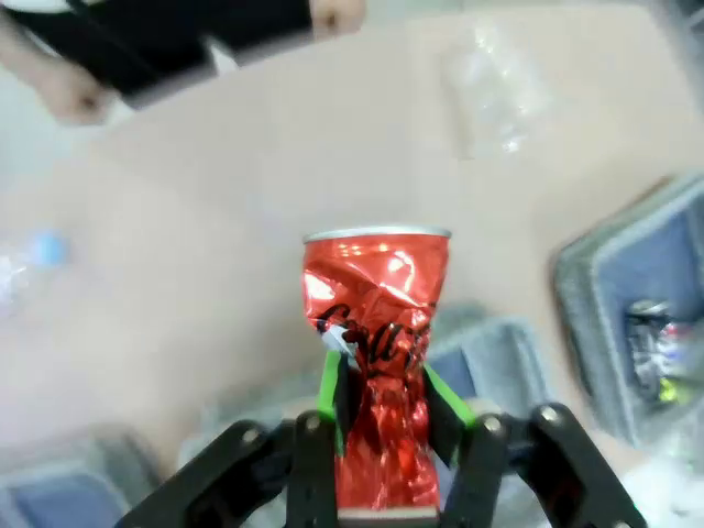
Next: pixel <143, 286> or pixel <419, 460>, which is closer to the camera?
pixel <419, 460>
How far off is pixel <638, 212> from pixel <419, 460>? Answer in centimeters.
36.1 cm
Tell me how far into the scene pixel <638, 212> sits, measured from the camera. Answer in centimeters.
33.5 cm
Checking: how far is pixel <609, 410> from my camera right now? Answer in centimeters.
32.4 cm
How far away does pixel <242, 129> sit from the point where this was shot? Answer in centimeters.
33.5 cm
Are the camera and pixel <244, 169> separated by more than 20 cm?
yes
